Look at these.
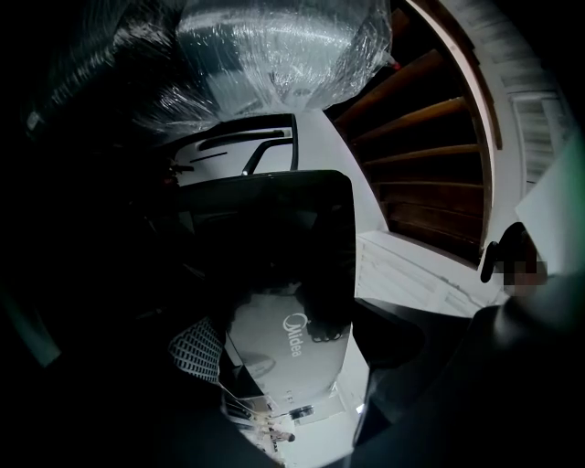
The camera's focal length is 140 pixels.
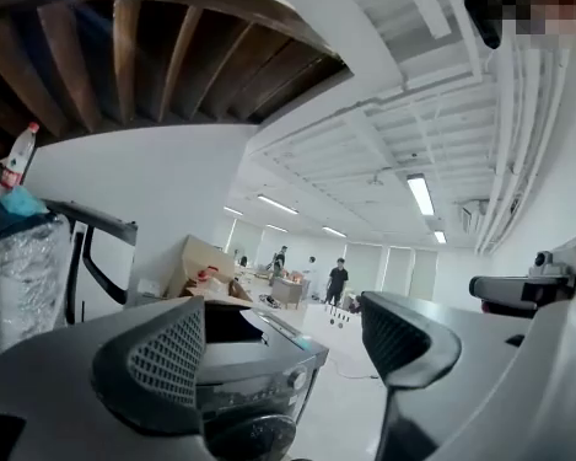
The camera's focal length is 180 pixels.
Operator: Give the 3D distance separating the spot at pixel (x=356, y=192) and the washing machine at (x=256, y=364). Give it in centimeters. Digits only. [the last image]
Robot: 314
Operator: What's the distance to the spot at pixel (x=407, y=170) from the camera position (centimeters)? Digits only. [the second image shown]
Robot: 198
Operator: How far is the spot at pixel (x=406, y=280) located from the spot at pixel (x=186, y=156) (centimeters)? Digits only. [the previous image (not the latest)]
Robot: 275
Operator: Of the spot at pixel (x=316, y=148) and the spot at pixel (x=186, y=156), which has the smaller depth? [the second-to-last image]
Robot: spot at pixel (x=186, y=156)
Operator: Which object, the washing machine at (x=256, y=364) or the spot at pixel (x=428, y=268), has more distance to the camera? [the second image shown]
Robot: spot at pixel (x=428, y=268)
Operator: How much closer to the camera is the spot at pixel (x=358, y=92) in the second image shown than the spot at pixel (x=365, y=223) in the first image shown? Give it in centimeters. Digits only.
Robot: 71
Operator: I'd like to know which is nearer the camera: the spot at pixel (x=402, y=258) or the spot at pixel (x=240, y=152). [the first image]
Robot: spot at pixel (x=240, y=152)
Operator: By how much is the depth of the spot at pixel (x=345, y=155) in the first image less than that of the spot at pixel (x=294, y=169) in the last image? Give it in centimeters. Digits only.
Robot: 157
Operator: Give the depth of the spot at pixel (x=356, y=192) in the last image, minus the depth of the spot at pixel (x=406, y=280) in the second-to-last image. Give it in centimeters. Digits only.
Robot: 157
